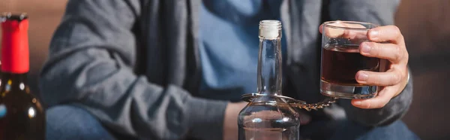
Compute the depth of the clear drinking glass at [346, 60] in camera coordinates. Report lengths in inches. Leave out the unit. 46.6
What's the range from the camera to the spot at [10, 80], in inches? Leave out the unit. 46.3
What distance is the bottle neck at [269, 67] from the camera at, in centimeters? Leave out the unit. 111.6
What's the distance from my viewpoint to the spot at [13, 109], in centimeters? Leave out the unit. 116.3
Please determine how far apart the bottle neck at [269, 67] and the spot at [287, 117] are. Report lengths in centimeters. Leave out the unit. 7.4
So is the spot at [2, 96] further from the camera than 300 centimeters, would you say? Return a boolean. false
